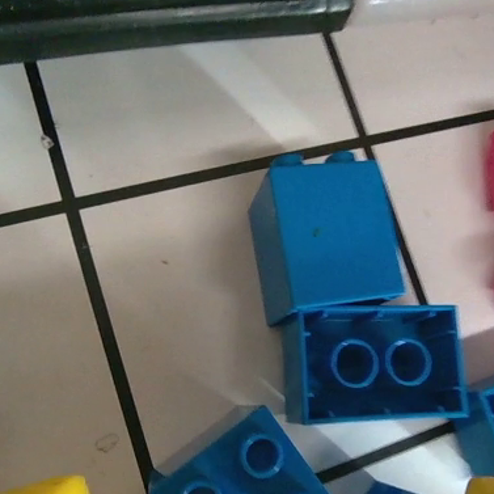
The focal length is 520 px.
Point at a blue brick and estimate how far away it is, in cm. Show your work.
Location: (362, 363)
Endpoints: (285, 367), (461, 359)
Span in the image = sqrt((461 - 285)^2 + (367 - 359)^2) = 176 px
Real span: about 5.0 cm
Distance = focal length * real span / span in the image = 520 * 5.0 / 176 = 14.8 cm
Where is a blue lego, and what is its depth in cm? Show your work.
Location: (320, 218)
Endpoints: (310, 164), (335, 303)
Span in the image = sqrt((335 - 310)^2 + (303 - 164)^2) = 141 px
Real span: about 3.8 cm
Distance = focal length * real span / span in the image = 520 * 3.8 / 141 = 14.0 cm
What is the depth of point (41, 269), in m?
0.149
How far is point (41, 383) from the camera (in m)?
0.144
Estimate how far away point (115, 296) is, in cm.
15.2
